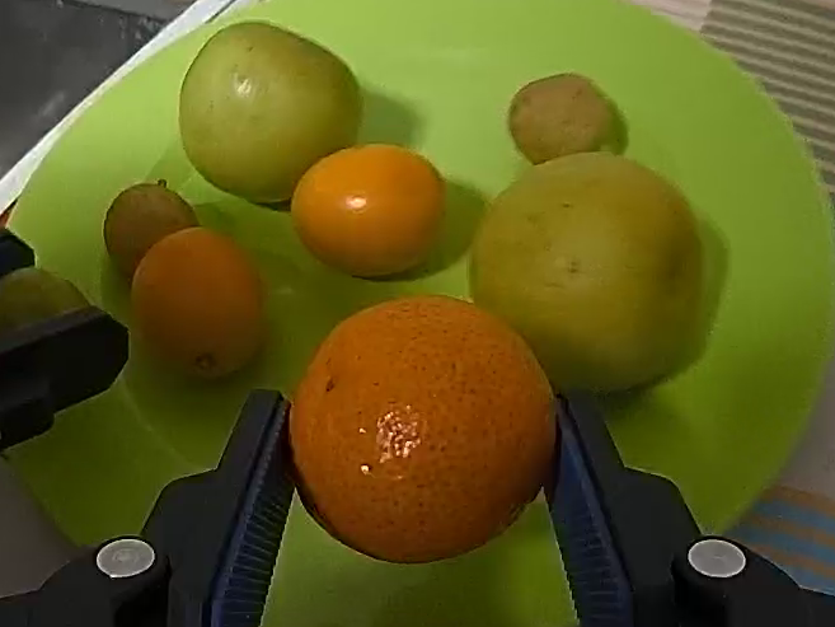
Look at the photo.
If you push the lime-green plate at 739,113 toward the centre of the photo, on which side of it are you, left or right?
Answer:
right
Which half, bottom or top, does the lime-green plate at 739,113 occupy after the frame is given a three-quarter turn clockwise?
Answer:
top
